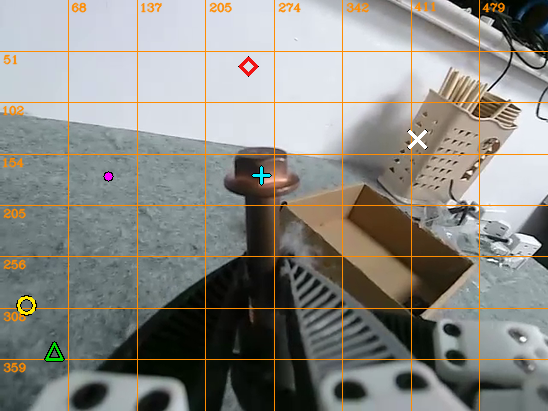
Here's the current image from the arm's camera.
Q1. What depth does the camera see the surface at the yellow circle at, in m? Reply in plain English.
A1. Depth: 0.227 m.

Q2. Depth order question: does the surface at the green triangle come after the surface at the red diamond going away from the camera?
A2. No.

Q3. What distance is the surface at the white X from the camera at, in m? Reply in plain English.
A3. The depth is 0.599 m.

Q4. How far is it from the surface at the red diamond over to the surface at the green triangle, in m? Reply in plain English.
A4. It's about 0.374 m.

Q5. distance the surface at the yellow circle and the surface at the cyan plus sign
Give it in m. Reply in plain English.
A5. Approximately 0.200 m.

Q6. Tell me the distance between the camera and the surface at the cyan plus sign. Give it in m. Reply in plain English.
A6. Depth: 0.102 m.

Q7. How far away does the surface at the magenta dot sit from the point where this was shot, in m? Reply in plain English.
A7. Its depth is about 0.362 m.

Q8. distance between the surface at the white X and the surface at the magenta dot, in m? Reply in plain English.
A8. roughly 0.451 m

